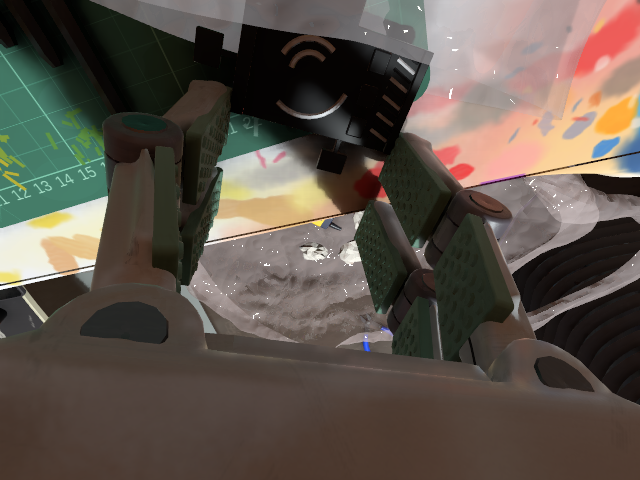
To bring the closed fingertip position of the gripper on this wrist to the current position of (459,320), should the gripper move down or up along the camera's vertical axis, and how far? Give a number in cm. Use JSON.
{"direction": "down", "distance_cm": 3.3}

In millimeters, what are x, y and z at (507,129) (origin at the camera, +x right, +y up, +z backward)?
(77, 46, -148)

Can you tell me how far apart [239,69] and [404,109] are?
57 mm

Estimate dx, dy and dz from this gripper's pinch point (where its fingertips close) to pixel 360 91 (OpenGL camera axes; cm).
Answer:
(2.0, 3.3, 0.8)

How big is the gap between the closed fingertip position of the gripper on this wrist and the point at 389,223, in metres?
0.035

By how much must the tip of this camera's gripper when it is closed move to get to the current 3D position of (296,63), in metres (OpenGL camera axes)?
(-0.002, 0.040, 0.013)

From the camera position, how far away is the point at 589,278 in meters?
0.577

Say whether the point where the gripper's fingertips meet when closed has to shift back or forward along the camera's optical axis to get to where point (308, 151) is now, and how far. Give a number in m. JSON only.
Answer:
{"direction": "forward", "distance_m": 0.019}

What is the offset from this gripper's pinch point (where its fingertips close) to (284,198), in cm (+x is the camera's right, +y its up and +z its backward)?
(-1.0, 0.1, -3.0)

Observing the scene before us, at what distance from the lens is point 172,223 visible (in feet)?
0.181

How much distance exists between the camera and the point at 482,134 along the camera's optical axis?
0.148 metres

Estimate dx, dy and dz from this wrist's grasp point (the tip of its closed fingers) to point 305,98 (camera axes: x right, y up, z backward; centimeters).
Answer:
(0.1, 3.1, 0.6)

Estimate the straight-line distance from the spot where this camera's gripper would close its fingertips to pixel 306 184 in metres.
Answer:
0.028

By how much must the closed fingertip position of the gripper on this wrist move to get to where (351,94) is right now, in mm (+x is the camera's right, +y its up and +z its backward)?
(17, 33, 6)

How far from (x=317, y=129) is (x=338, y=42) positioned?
1.11 inches

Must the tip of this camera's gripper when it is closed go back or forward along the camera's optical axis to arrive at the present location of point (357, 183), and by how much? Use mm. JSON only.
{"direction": "forward", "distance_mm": 29}

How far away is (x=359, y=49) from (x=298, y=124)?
0.102ft

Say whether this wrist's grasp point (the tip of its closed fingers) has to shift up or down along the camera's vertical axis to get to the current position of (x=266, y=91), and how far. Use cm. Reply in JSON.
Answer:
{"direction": "up", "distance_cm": 3.3}

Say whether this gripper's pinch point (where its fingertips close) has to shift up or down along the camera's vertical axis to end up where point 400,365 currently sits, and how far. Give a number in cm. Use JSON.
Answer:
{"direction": "down", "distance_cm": 3.4}

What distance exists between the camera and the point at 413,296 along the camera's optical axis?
11.0cm
